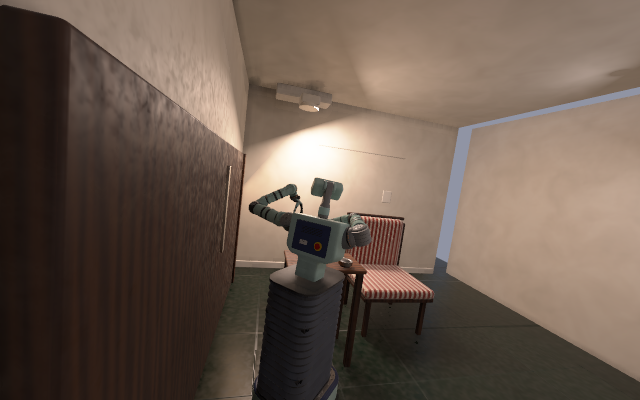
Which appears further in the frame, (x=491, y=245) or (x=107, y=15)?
(x=491, y=245)

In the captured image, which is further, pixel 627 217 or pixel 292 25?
pixel 627 217

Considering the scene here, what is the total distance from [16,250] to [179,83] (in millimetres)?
771

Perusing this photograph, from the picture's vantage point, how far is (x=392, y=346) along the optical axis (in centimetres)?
215.8

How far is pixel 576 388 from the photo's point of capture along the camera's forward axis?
6.348ft

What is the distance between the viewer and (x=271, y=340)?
1214 mm

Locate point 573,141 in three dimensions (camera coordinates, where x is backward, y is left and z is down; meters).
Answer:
(-2.749, -2.971, -0.686)

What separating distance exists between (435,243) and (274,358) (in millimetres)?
3776

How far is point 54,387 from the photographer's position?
0.375m

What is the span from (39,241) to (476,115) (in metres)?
4.152

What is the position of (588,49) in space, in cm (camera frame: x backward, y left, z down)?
(-168.0, -192.4, -107.8)

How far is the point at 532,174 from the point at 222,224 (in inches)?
152.05

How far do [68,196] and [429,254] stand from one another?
4602 millimetres

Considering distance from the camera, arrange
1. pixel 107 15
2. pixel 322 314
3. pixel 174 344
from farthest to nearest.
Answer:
pixel 322 314
pixel 174 344
pixel 107 15

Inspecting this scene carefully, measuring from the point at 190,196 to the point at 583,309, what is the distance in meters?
3.888

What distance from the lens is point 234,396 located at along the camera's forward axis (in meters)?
1.496

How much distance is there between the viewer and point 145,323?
66.6 centimetres

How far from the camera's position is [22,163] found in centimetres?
32.9

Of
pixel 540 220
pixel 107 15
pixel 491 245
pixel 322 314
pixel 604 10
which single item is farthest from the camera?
pixel 491 245

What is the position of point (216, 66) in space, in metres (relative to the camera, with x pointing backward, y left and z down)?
(-1.416, 0.625, -0.806)

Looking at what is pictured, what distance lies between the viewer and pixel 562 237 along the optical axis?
2.756m

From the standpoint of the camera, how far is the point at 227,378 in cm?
161.7

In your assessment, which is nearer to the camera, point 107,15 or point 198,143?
point 107,15
